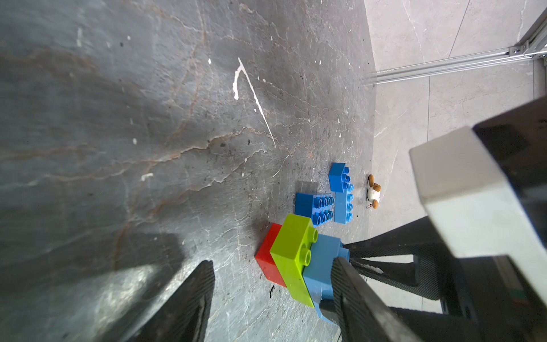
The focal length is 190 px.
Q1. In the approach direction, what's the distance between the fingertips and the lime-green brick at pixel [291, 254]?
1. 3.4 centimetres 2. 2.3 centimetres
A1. 2.

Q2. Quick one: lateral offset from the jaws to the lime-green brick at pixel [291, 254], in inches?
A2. Right: 0.5 inches.

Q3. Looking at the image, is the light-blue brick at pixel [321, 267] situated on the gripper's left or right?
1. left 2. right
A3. 2.

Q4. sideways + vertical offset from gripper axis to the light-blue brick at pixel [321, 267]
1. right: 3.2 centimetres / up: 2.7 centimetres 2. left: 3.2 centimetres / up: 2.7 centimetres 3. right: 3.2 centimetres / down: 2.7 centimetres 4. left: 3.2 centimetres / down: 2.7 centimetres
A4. 3.

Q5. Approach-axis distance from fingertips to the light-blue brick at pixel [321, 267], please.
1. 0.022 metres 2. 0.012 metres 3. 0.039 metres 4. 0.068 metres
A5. 1.

